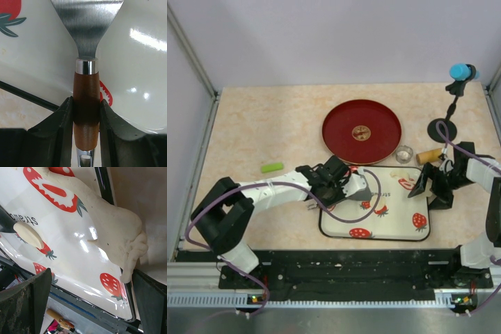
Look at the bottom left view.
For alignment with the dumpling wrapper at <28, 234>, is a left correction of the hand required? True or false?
true
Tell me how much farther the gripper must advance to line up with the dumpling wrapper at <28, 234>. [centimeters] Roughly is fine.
It's 8 cm.
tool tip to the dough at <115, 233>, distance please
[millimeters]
Approximately 65 mm.
